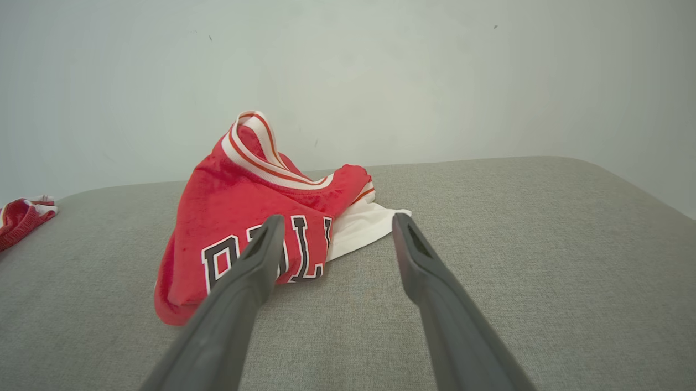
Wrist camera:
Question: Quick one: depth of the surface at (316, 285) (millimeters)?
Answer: Roughly 235 mm

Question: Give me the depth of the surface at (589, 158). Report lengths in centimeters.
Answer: Roughly 60.6 cm

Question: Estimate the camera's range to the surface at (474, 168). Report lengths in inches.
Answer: Roughly 16.8 in

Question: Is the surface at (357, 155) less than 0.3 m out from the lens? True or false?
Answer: False

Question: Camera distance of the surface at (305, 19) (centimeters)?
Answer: Roughly 55.1 cm

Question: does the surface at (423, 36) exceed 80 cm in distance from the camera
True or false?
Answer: False

